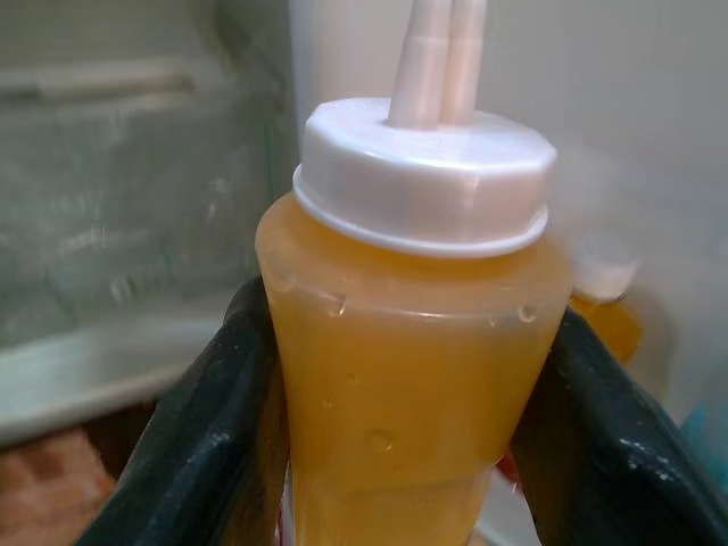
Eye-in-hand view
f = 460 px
Q: Could you figure out which of the spot at pixel (452, 486) and the spot at pixel (132, 105) is farther away?
A: spot at pixel (132, 105)
Q: Give me the direct distance from the spot at pixel (56, 345) to the orange sauce bottle at pixel (416, 342). [inches] Just the number.
A: 18.5
Q: distance from camera to the orange sauce bottle at pixel (416, 342) (inches)? Just the number.
A: 2.2
